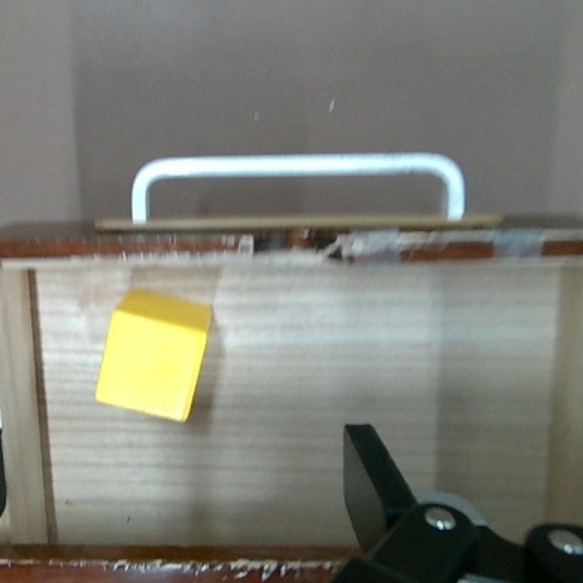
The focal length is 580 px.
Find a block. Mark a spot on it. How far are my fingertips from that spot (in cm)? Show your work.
Where the fingertips would meet: at (174, 437), depth ≈ 16.4 cm
Block: at (155, 355), depth ≈ 28.9 cm
Forward = object depth - fingertip depth = 28.9 - 16.4 = 12.5 cm
Right of the fingertips ≈ -1.8 cm
Down from the fingertips ≈ 0.4 cm
Total distance = √(forward² + right² + down²) = √(12.5² + (-1.8)² + 0.4²) = 12.6 cm
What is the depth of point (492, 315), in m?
0.329
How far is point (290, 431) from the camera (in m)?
0.347
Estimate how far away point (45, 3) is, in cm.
41.8
